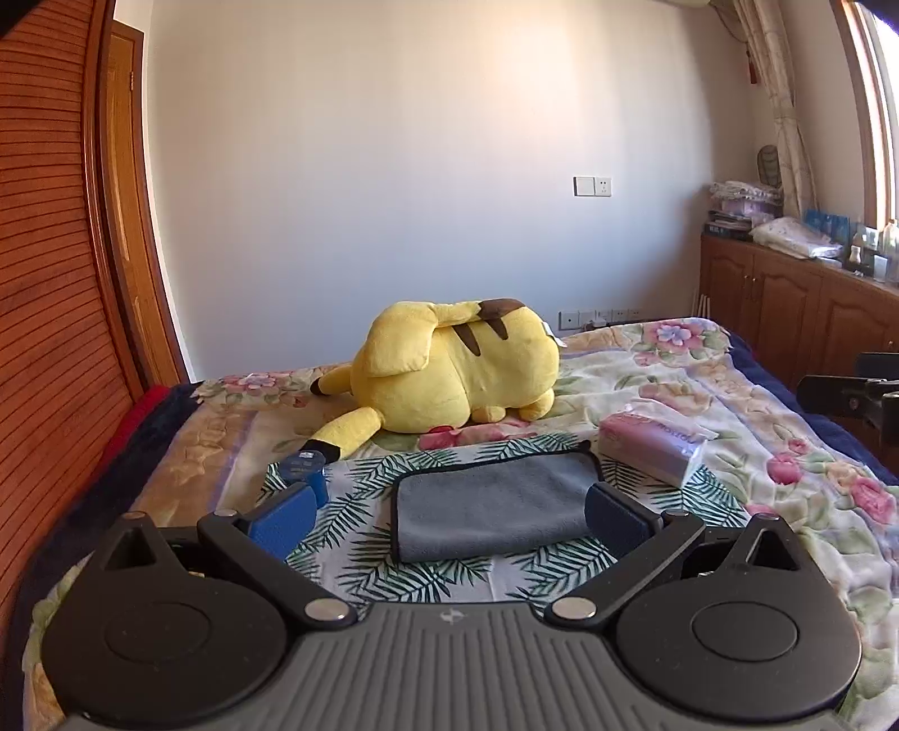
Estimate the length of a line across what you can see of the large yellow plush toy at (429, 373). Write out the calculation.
Actual size ≈ 22.0 cm
Edges: (415, 302), (440, 425)
Apparent size = √((440 − 415)² + (425 − 302)²) = 126 px
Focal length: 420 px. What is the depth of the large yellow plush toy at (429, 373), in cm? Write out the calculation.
Distance from the camera = focal length × actual size / apparent size = 420 × 22.0 / 126 = 73.3 cm
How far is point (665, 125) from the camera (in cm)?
141.5
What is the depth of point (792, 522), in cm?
42.3
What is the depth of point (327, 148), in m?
1.398
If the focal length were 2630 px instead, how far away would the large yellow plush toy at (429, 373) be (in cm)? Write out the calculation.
Distance from the camera = focal length × actual size / apparent size = 2630 × 22.0 / 126 = 459.2 cm
